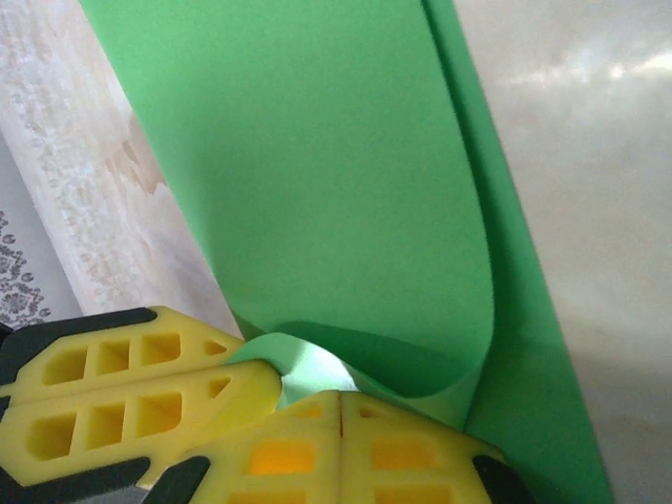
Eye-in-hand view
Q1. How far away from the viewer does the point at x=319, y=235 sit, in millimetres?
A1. Approx. 79 mm.

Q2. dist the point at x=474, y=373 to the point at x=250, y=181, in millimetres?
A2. Approx. 59 mm.

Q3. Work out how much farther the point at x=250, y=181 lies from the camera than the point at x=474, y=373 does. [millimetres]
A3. Approx. 28 mm.

